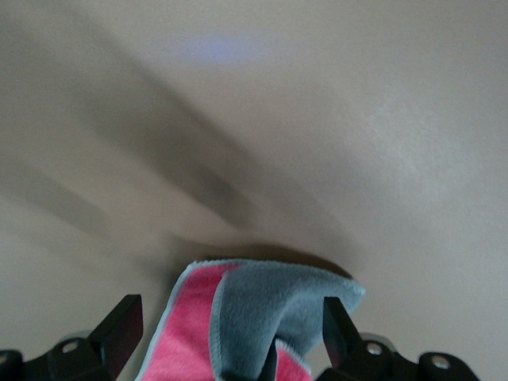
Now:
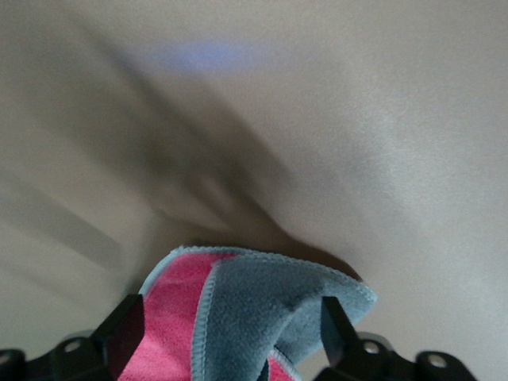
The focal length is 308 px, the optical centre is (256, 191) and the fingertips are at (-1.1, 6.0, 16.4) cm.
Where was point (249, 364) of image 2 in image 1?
[255, 349]
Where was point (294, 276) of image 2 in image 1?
[285, 277]
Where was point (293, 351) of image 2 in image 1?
[299, 343]
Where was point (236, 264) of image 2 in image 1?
[240, 272]
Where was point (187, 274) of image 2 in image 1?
[203, 283]
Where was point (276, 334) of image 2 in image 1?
[275, 324]
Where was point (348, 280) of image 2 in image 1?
[335, 277]
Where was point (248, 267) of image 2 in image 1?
[249, 273]
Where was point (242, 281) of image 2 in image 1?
[244, 284]
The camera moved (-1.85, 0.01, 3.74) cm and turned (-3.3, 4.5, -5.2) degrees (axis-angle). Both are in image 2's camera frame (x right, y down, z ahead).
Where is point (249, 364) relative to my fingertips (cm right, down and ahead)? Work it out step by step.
Same point in image 1: (255, 349)
Lens distortion: small
With the camera's turn undone = (255, 349) rotated by (3.3, -4.5, 5.2) degrees = (218, 326)
Disparity in y = 326 - 364 = -38 px
Pixels from centre = 326 - 191 = 135 px
Depth = (focal length × move down - pixels from centre × move ahead) / disparity = (308 × 0.01 - 135 × 3.74) / (-38) = (3.08 - 504.9) / (-38) = -501.82 / (-38) = 13.2 cm
Right of the camera = (x - centre x) × depth / focal length = (249 - 256) × 13.2 / 308 = -0.3 cm
Down from the camera = (y - centre y) × depth / focal length = (364 - 191) × 13.2 / 308 = 7.4 cm
From the fingertips = (right, down, depth) - fingertips = (-0.3, 7.4, 13.2) - (-1.1, 6.0, 16.4) = (0.8, 1.4, -3.2) cm
Between the fingers? maybe
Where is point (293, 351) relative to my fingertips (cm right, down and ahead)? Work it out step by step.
Same point in image 1: (299, 343)
Lens distortion: small
With the camera's turn undone = (299, 343) rotated by (3.3, -4.5, 5.2) degrees = (261, 323)
Disparity in x = 261 - 293 = -32 px
Pixels from centre = 261 - 256 = 5 px
Depth = (focal length × move right - pixels from centre × move ahead) / disparity = (308 × (-1.85) - 5 × 3.74) / (-32) = (-569.8 - 18.7) / (-32) = -588.5 / (-32) = 18.4 cm
Right of the camera = (x - centre x) × depth / focal length = (293 - 256) × 18.4 / 308 = 2.2 cm
Down from the camera = (y - centre y) × depth / focal length = (351 - 191) × 18.4 / 308 = 9.6 cm
From the fingertips = (right, down, depth) - fingertips = (2.2, 9.6, 18.4) - (-1.1, 6.0, 16.4) = (3.3, 3.6, 2.0) cm
Between the fingers? no
